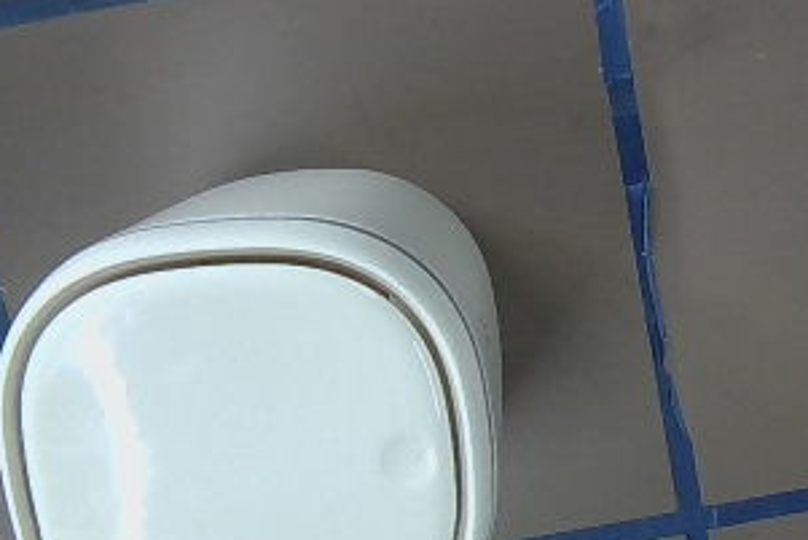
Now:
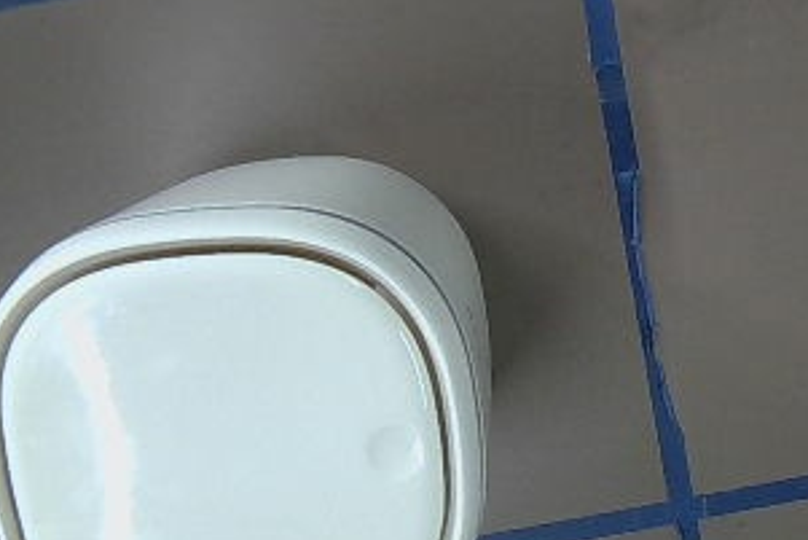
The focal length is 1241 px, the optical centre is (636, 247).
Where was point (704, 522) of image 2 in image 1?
[714, 533]
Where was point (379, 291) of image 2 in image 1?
[393, 302]
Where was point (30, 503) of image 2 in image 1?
[49, 509]
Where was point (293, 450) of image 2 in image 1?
[307, 458]
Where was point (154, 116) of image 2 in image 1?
[171, 128]
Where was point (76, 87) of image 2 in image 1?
[95, 99]
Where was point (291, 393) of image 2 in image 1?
[305, 402]
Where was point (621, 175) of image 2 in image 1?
[632, 188]
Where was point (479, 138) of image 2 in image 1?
[491, 151]
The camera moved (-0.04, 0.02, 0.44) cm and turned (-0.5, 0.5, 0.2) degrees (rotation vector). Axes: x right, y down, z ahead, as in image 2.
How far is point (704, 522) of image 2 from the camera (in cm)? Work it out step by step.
In image 1: (714, 533)
Lens distortion: small
Without the rotation = (714, 533) rotated by (0.5, -0.5, -0.2) degrees = (704, 521)
Disparity in y = 521 − 522 = -1 px, too small to triangulate
Estimated depth ≈ 49.0 cm
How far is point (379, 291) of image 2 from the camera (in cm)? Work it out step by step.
In image 1: (393, 302)
Lens distortion: small
Without the rotation = (393, 302) rotated by (0.5, -0.5, -0.2) degrees = (382, 292)
Disparity in x = 382 − 379 = 3 px, too small to triangulate
Estimated depth ≈ 32.3 cm
